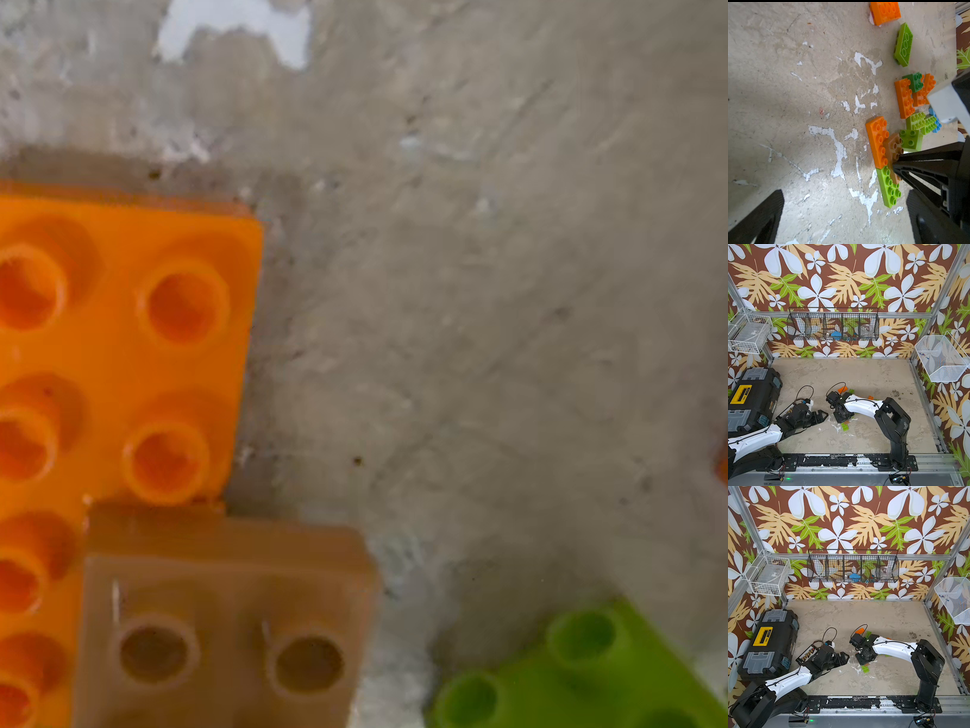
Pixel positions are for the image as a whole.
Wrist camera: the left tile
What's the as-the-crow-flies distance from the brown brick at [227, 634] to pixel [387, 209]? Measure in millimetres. Roughly 47 millimetres in a straight line.
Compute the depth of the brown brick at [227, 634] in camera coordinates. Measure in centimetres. 8.6 centimetres or so.
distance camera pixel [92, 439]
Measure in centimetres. I'd say 8.4 centimetres.
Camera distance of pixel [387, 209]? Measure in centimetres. Close to 9.6 centimetres.
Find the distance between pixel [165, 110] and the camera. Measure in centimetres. About 8.5 centimetres from the camera.
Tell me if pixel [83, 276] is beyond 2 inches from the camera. Yes
